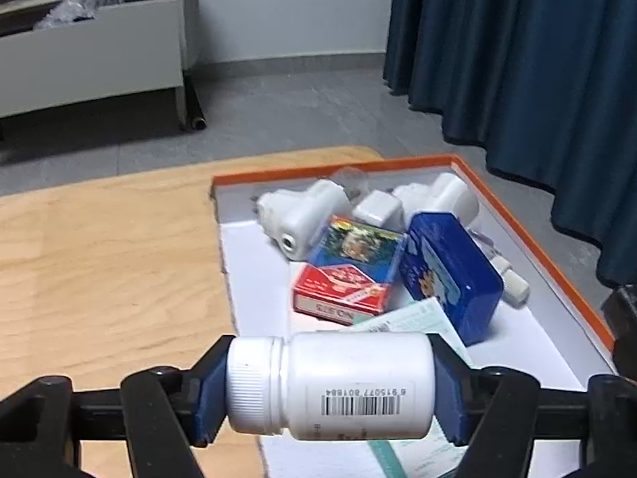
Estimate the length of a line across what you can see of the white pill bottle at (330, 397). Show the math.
True size ≈ 2.9 cm
Opposite edges: (330, 330), (330, 440)
Size in the image = 440 - 330 = 110 px
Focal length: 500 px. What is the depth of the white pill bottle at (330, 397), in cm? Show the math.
Depth = focal length · true size / size in the image = 500 · 2.9 / 110 = 13.2 cm
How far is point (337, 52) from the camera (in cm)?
184.4
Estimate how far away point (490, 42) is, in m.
1.25
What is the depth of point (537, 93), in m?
1.16
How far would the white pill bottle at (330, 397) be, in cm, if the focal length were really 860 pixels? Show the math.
Depth = focal length · true size / size in the image = 860 · 2.9 / 110 = 22.7 cm
